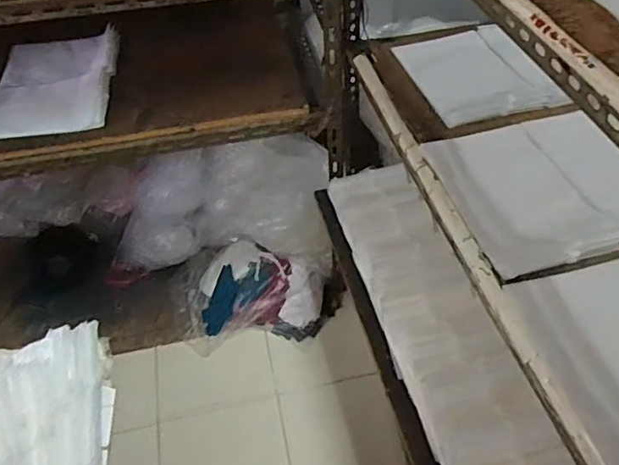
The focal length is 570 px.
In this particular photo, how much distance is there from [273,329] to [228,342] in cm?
12.9

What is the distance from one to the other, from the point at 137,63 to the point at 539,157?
0.916 meters

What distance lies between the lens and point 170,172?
64.83 inches

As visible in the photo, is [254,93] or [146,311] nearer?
[254,93]

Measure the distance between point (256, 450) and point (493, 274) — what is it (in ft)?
3.483

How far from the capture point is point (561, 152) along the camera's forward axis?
2.748ft

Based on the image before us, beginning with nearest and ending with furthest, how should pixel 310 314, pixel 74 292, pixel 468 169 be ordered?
pixel 468 169 < pixel 310 314 < pixel 74 292

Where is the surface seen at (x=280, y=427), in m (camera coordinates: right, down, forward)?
(-0.075, 0.507, 1.578)

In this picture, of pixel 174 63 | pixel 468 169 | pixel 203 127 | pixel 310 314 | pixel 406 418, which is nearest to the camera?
pixel 468 169

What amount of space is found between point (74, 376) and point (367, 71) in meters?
0.679

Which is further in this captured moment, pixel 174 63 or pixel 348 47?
pixel 174 63

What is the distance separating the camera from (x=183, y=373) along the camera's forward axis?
5.234 feet

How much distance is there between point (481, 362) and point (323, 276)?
73.6cm

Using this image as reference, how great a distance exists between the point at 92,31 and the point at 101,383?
1049 mm

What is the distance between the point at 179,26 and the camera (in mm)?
1300

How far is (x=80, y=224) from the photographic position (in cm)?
190.3

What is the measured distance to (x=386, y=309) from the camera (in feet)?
3.427

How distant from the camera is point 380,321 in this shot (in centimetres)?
104.5

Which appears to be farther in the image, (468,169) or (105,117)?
(105,117)

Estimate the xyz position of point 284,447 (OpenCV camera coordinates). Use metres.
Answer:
(-0.065, 0.550, 1.555)

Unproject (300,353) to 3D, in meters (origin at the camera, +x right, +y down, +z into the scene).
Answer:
(-0.025, 0.328, 1.625)

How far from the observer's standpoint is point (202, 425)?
5.124ft

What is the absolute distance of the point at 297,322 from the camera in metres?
1.644
